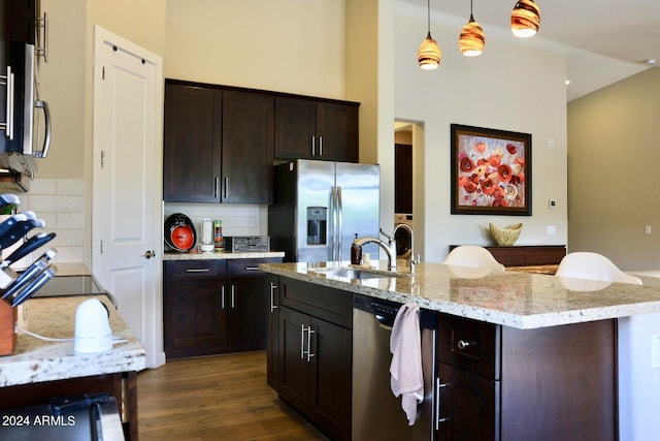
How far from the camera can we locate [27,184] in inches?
120

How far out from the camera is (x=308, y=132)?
5.08m

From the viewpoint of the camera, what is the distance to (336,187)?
4.70 meters

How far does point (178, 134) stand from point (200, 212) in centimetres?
78

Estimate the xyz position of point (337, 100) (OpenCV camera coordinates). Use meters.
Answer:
(0.08, -1.24, 5.23)

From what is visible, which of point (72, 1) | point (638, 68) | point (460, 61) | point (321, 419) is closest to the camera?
point (321, 419)

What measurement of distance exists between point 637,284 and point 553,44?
222 inches

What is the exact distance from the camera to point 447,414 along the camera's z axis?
1.78m

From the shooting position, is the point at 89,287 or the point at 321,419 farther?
the point at 321,419

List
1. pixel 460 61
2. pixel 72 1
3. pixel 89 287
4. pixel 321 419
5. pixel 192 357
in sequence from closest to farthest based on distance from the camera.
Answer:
pixel 89 287 < pixel 321 419 < pixel 72 1 < pixel 192 357 < pixel 460 61

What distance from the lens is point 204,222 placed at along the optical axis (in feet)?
15.4

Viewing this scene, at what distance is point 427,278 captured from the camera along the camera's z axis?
2.47 metres

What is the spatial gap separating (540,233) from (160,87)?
5.40 metres

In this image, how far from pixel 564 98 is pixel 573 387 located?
6.58 m

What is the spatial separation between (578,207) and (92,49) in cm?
826

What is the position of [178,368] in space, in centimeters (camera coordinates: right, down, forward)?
(-120, 117, 401)

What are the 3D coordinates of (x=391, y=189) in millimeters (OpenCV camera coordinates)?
(632, -319, 5180)

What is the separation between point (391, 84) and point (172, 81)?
7.02 feet

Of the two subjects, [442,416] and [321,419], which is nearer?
[442,416]

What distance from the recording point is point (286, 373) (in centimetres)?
307

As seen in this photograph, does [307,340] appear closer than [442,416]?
No

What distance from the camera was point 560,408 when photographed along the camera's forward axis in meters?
1.70

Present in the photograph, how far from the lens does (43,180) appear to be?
11.1 ft
